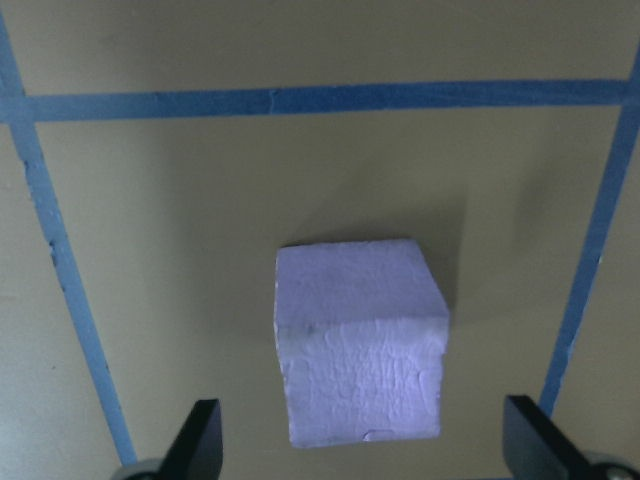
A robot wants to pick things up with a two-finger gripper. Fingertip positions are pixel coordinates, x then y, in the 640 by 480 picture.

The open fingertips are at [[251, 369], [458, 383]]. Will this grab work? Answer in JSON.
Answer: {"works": true}

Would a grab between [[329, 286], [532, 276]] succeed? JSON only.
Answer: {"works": false, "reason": "finger_hits_object"}

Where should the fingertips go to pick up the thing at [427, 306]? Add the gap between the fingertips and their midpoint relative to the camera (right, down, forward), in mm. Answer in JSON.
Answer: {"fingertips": [[259, 341], [453, 327]], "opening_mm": 79, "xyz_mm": [13, 40, 189]}

